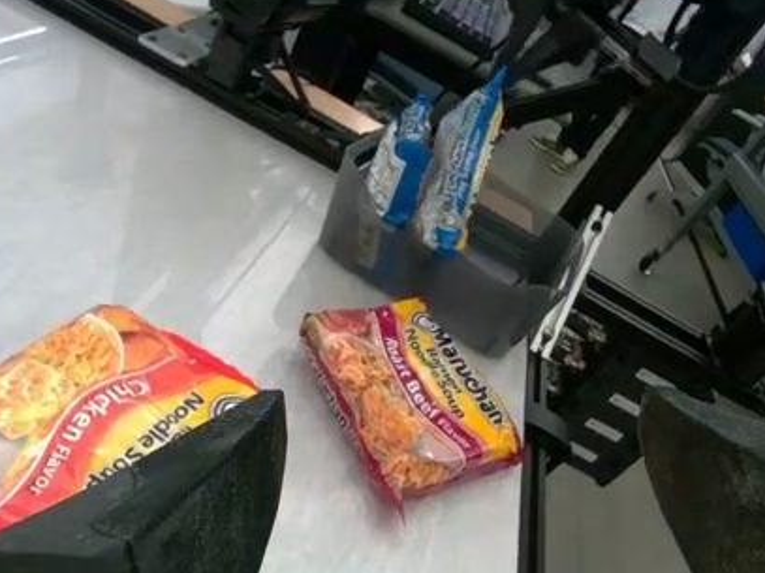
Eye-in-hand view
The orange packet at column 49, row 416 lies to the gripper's left.
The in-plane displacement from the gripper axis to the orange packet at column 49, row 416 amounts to 161mm left and 70mm down.
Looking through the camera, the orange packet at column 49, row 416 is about 252mm away.
